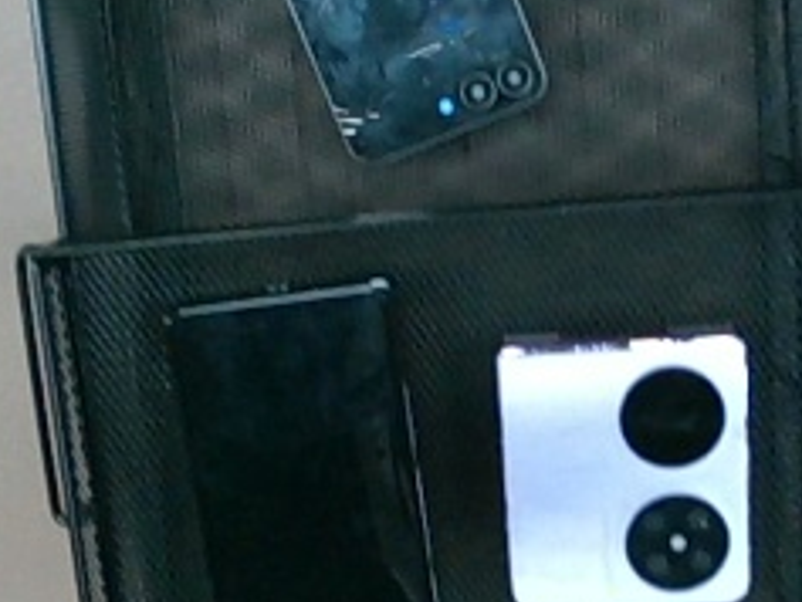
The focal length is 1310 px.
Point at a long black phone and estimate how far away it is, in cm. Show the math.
Location: (296, 427)
Edges: (204, 545), (425, 511)
Size in the image = √((425 - 204)² + (545 - 511)²) = 224 px
Actual size ≈ 7.0 cm
Depth = focal length × actual size / size in the image = 1310 × 7.0 / 224 = 40.9 cm
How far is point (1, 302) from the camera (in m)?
0.539
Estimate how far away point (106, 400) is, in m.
0.418
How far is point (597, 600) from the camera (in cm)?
40.4
